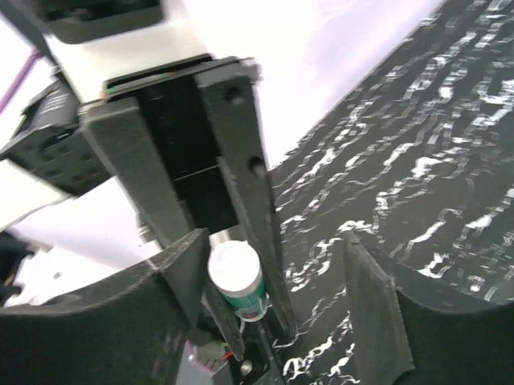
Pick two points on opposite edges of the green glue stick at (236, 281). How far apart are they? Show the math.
Real span: about 1.8 cm
Edges: (216, 285), (262, 277)
Span in pixels = sqrt((262 - 216)^2 + (285 - 277)^2) = 47 px
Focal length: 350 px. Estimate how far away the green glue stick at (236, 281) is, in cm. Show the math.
Distance = focal length * real span / span in pixels = 350 * 1.8 / 47 = 13.4 cm
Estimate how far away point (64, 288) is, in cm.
40.9
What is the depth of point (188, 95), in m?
0.15
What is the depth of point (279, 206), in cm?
67.6
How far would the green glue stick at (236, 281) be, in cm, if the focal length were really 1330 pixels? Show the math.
Distance = focal length * real span / span in pixels = 1330 * 1.8 / 47 = 50.9 cm
